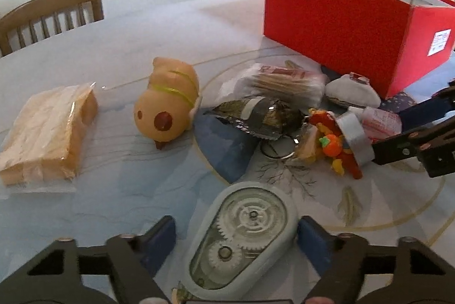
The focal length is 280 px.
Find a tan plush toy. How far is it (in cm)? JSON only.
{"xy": [167, 106], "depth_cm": 19.6}
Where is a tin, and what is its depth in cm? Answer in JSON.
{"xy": [354, 135], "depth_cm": 18.5}
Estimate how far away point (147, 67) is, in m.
0.31
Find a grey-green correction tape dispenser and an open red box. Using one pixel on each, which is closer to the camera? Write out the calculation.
Grey-green correction tape dispenser: at (243, 238), depth: about 14.6 cm
Open red box: at (353, 25), depth: about 25.7 cm
Compare the depths: 14.6 < 25.7
Answer: grey-green correction tape dispenser
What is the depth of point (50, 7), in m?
0.77
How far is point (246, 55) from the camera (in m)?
0.33
